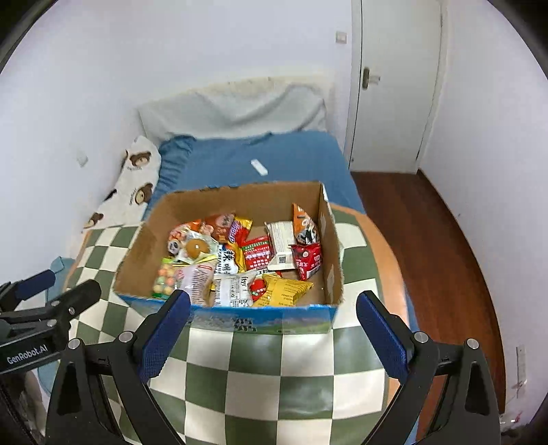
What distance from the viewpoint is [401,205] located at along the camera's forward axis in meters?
1.542

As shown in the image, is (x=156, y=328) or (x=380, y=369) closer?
(x=156, y=328)

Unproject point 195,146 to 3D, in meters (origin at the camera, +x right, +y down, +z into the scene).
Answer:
(-0.568, -0.619, 1.410)

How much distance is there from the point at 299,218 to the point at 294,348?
229mm

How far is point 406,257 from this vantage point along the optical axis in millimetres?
1236

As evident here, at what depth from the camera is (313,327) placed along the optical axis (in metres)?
0.265

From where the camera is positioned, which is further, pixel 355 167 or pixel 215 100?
pixel 355 167

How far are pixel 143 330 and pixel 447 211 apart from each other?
7.024ft

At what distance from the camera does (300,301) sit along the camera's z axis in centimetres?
33.0

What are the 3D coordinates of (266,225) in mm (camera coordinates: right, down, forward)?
(-11, -11, 429)

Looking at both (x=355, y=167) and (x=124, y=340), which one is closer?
(x=124, y=340)

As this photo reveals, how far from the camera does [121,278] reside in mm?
277

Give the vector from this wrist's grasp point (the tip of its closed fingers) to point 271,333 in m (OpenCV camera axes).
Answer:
(-0.002, 0.119, 0.168)

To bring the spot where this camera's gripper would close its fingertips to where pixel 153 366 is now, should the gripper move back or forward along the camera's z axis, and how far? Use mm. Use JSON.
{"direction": "back", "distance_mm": 65}

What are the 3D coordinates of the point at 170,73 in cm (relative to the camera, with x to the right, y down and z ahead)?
(-74.3, -115.6, 110.3)

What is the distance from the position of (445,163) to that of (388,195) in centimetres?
65.7

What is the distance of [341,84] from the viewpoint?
4.043 feet

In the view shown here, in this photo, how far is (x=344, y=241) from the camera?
1.279ft

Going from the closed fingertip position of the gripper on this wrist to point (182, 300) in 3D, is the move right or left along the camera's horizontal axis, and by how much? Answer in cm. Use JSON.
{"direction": "left", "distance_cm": 4.9}

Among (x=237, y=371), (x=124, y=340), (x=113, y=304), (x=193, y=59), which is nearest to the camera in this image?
(x=124, y=340)

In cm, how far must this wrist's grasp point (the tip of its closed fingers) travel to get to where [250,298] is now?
20.6

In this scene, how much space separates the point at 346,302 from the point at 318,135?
54.07 inches

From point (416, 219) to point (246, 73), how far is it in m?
1.704

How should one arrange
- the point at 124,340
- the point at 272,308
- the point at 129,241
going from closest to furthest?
the point at 124,340
the point at 272,308
the point at 129,241

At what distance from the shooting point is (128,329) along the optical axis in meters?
0.313

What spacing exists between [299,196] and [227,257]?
179 millimetres

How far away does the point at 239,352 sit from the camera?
28.7cm
